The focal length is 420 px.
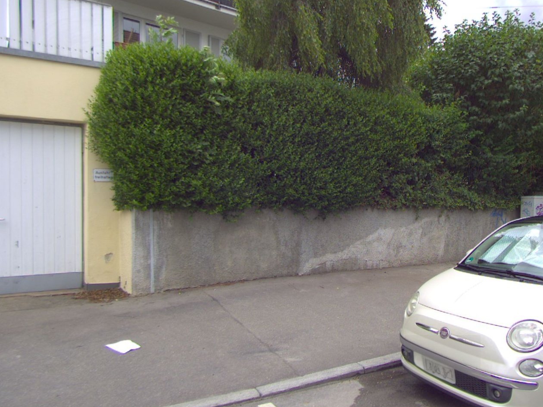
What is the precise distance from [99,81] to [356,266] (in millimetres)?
5176

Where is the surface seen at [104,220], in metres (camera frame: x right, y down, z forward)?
(-2.57, 0.26, 6.93)

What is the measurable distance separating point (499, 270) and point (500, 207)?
7.03 meters

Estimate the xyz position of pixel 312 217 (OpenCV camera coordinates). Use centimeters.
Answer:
(73, 24, 750)

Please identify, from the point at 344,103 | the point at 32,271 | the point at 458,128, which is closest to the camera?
the point at 32,271

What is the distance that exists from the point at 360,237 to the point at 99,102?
481 cm

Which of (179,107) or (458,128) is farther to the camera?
(458,128)

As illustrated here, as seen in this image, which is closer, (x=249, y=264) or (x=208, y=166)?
(x=208, y=166)

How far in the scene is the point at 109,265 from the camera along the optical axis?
6972 millimetres

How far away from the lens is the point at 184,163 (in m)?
6.47

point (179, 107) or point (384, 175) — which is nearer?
point (179, 107)

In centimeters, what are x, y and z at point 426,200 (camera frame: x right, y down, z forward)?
(311, -7, 824)

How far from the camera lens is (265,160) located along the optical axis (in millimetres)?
7029

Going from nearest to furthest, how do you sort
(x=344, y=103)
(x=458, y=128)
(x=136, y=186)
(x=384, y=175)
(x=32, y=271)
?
(x=136, y=186)
(x=32, y=271)
(x=344, y=103)
(x=384, y=175)
(x=458, y=128)

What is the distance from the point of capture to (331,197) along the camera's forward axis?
735 cm

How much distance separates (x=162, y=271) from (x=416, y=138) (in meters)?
5.15

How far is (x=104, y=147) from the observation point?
20.4 ft

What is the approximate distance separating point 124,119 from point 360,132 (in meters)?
3.82

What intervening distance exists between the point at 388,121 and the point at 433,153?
142 cm

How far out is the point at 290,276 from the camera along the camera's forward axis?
7.22m

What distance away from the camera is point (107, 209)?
6937 millimetres

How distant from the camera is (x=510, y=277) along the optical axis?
10.4 feet

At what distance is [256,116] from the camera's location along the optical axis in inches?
270
